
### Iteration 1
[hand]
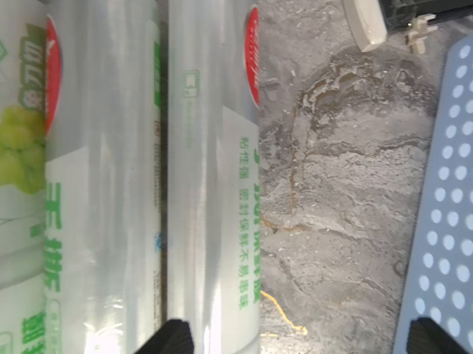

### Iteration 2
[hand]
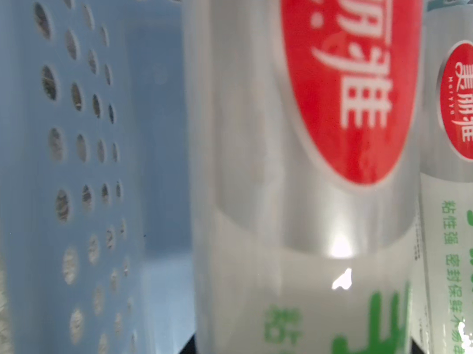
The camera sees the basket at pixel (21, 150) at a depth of 0.080m.
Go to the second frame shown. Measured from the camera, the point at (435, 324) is 0.124m away.
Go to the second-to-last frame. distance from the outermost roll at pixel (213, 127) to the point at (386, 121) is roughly 0.136m
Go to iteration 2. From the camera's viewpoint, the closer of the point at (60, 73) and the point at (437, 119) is the point at (60, 73).
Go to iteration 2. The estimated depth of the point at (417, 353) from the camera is 0.073m.
